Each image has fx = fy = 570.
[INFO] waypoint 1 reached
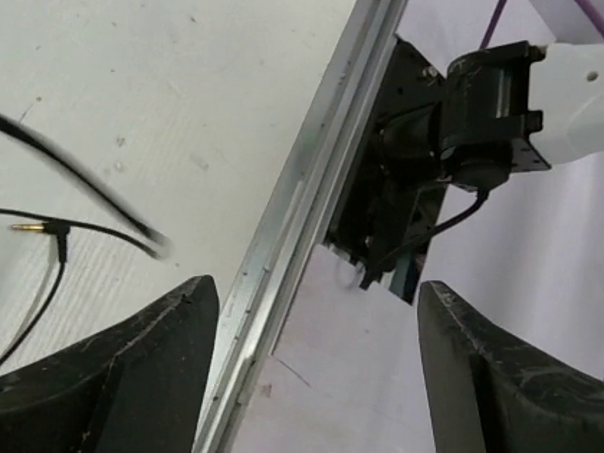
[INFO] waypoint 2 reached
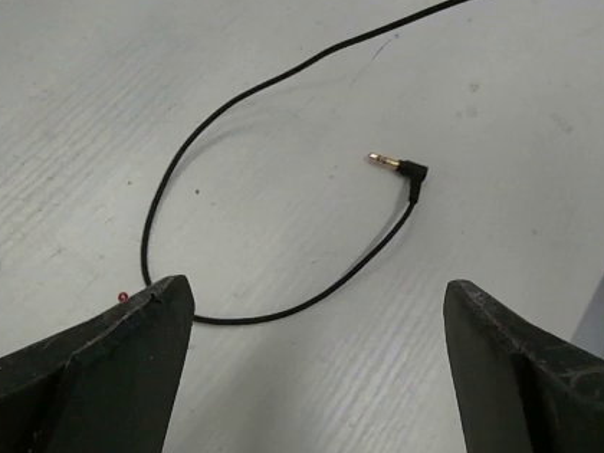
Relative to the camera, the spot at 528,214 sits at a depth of 27.1cm.
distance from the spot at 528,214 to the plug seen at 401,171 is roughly 6.8cm
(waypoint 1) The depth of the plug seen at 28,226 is 30.8cm.
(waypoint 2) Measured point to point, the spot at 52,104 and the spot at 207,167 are 7.0cm apart.
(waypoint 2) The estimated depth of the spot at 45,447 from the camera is 8.0cm.
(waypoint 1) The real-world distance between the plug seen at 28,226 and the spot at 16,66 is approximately 8.6cm.
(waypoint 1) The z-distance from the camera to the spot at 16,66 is 31.1cm.
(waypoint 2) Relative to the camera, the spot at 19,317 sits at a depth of 21.4cm.
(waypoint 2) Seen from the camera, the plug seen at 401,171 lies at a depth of 26.2cm.
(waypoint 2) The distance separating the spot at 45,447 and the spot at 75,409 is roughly 0.9cm.
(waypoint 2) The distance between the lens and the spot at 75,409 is 8.9cm.
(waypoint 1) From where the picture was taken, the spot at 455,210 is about 53.7cm away.
